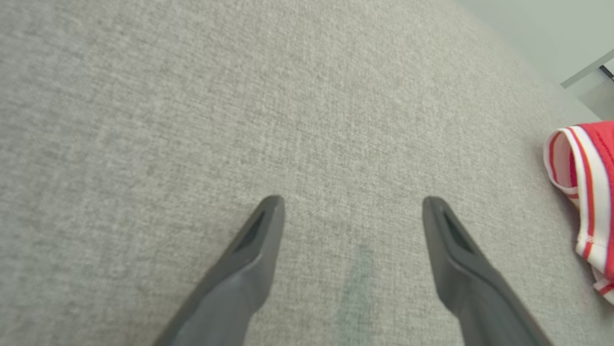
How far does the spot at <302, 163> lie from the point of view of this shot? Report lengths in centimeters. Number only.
11.9
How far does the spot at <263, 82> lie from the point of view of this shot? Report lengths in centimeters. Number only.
12.6
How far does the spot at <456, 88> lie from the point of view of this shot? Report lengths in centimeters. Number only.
19.9
